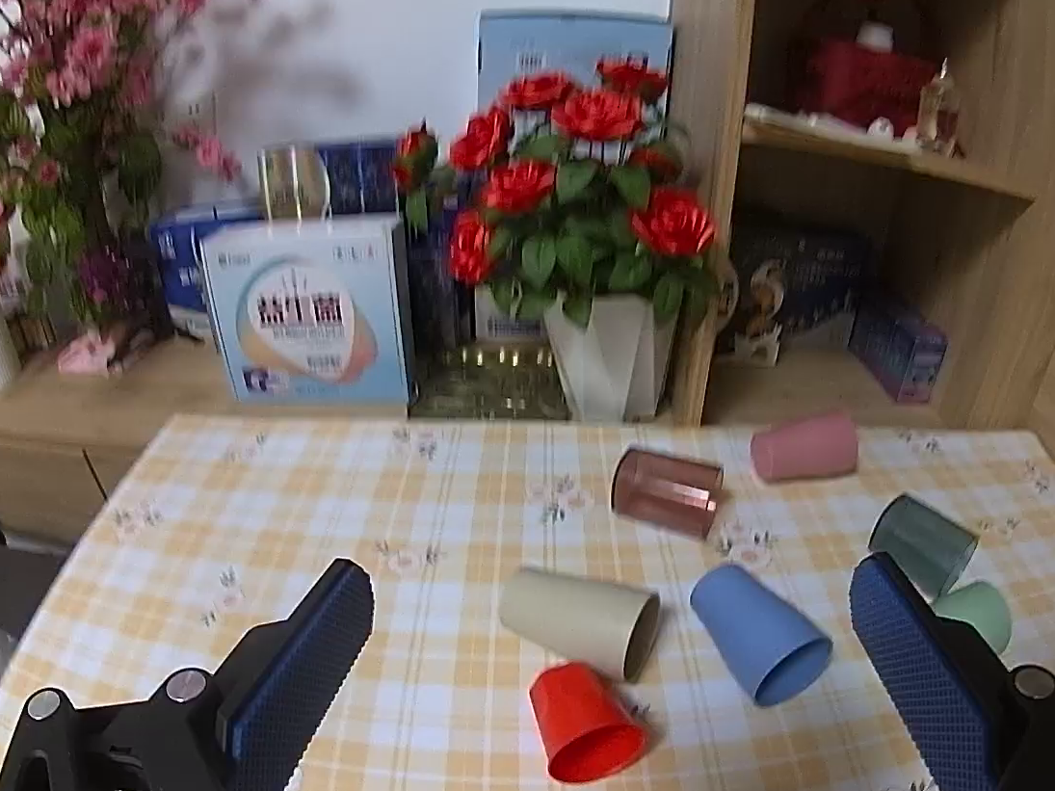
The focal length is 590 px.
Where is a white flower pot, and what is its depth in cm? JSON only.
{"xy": [614, 364], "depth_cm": 67.5}
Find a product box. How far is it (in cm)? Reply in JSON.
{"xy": [309, 303], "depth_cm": 67.7}
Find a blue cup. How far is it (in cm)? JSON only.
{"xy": [775, 651], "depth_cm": 35.8}
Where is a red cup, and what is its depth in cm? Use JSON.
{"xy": [598, 725], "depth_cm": 31.0}
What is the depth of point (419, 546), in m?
0.51
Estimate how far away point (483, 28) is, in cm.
70.5
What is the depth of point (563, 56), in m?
0.73
